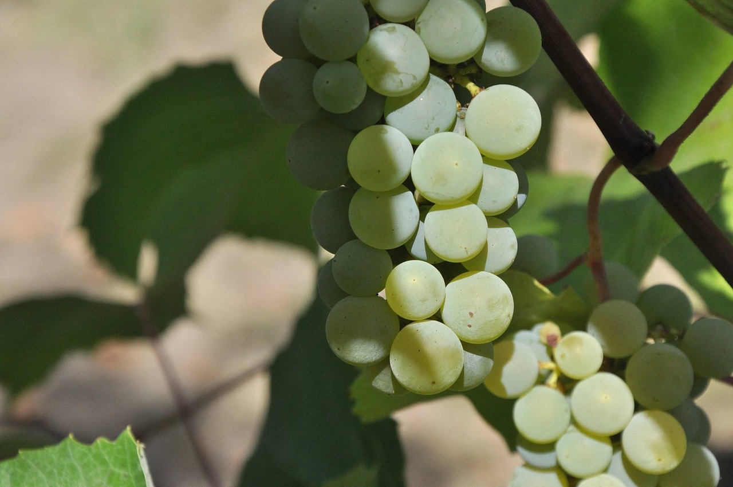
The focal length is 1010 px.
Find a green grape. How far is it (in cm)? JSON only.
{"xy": [426, 357], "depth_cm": 20.0}
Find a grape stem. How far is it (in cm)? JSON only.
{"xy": [596, 230], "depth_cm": 24.4}
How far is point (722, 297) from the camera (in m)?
0.304
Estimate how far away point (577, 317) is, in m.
0.253
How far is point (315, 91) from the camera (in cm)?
19.4
